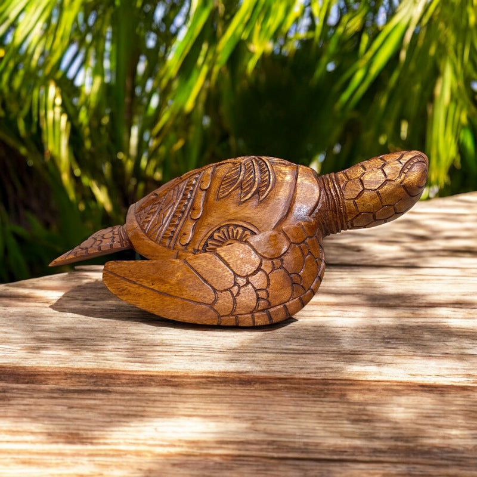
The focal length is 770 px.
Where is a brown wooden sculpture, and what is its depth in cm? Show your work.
Location: (247, 234)
Endpoints: (50, 264), (423, 180)
Apparent size = √((423 − 50)² + (264 − 180)²) = 382 px
True size ≈ 28.0 cm
Distance from the camera = focal length × true size / apparent size = 770 × 28.0 / 382 = 56.4 cm
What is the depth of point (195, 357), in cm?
51.2
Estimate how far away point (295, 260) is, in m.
0.547
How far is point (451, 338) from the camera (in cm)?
55.0
